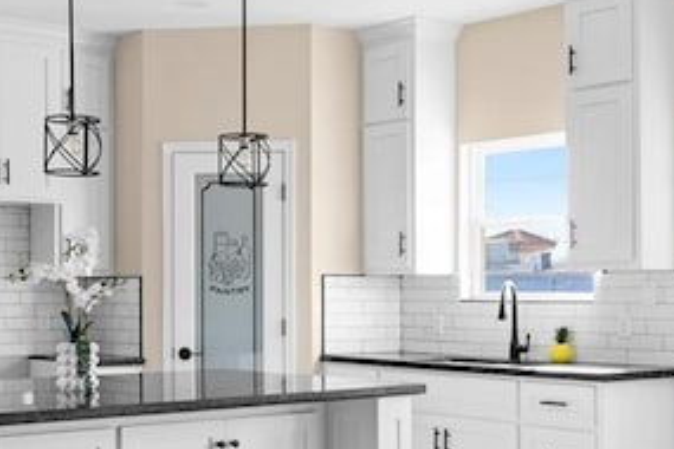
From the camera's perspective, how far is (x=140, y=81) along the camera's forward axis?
7.25m

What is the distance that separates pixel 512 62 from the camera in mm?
7127

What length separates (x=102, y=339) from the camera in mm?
7448

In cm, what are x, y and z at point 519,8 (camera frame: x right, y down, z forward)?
(98, -118, 701)

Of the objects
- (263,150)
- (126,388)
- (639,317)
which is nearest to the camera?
(126,388)

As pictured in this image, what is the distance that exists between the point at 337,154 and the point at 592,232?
168cm

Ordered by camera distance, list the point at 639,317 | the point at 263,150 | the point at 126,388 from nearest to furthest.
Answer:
the point at 126,388 → the point at 263,150 → the point at 639,317

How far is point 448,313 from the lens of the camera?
292 inches

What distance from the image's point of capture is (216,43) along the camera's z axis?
23.8 ft

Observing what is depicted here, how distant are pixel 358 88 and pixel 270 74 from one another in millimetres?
558

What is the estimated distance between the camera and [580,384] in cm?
588

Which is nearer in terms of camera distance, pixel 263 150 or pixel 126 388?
pixel 126 388

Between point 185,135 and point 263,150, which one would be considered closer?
point 263,150

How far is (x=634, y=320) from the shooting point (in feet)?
21.3

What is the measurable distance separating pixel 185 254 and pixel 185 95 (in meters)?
0.93

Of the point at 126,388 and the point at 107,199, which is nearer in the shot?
the point at 126,388

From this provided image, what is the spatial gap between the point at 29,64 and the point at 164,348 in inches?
71.3

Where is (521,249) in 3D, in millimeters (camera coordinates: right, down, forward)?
(1025, 144, 7138)

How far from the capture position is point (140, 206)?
7.19 meters

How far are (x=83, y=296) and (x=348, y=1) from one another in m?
2.88

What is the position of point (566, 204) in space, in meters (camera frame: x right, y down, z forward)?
(1.17, -0.10, 6.61)

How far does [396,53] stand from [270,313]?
1.67 meters

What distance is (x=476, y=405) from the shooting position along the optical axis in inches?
249
